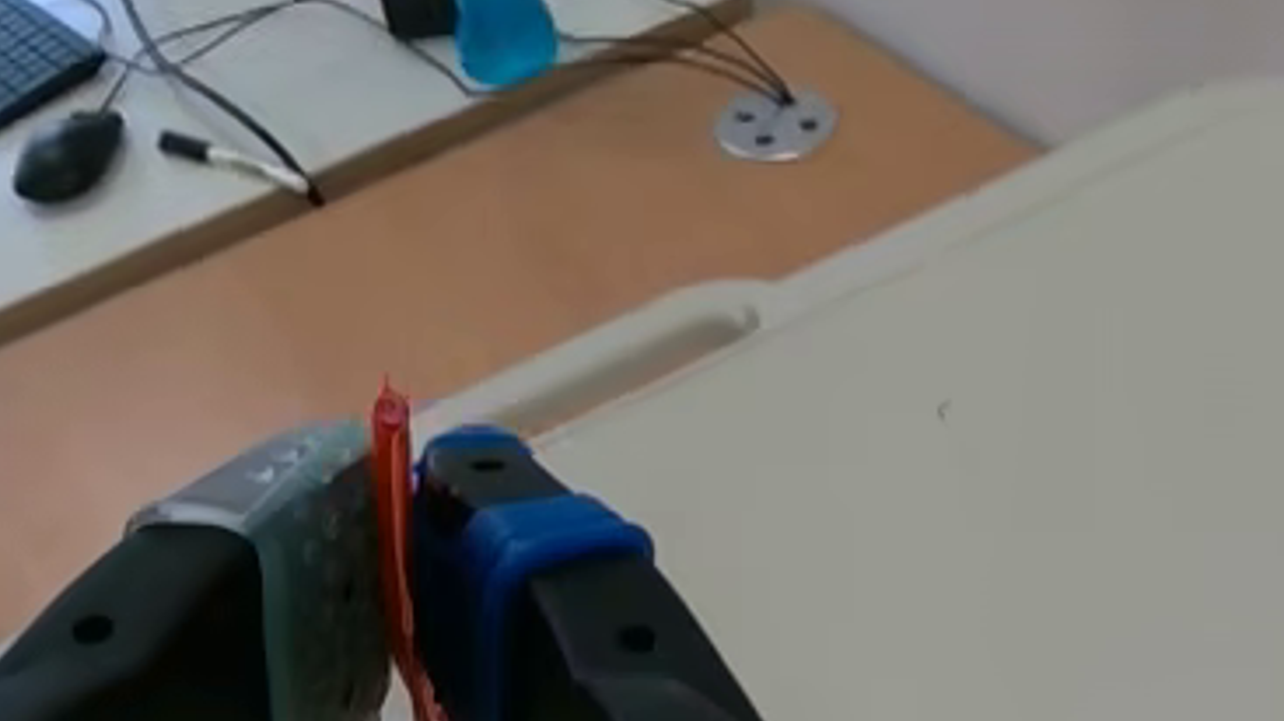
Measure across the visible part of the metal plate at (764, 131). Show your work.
Physical size: about 7.2 cm
Edges: (718, 126), (834, 126)
Apparent size = 834 - 718 = 116 px
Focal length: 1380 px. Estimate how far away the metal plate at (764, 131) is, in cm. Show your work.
Depth = focal length * physical size / apparent size = 1380 * 7.2 / 116 = 85.7 cm
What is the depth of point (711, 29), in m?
0.953
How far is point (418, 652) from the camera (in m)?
0.123
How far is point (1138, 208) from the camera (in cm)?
42.0
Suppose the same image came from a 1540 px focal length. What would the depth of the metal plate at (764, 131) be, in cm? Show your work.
Depth = focal length * physical size / apparent size = 1540 * 7.2 / 116 = 95.6 cm
